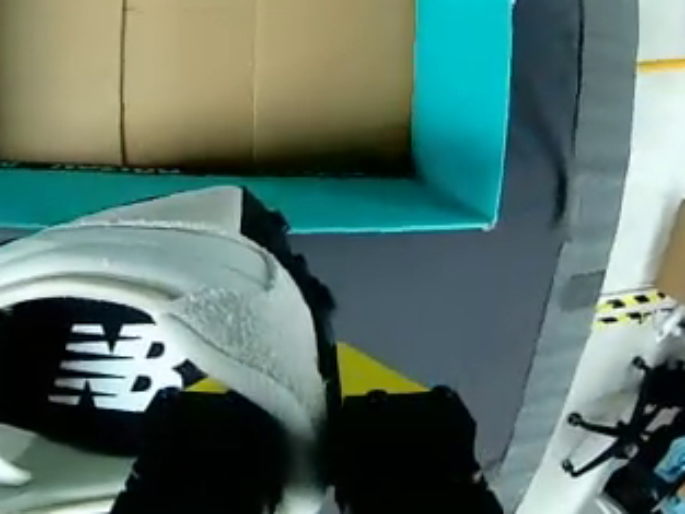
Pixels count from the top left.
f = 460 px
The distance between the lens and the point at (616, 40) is 41 cm.
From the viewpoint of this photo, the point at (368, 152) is 39 cm away.
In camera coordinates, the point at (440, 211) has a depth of 29 cm.
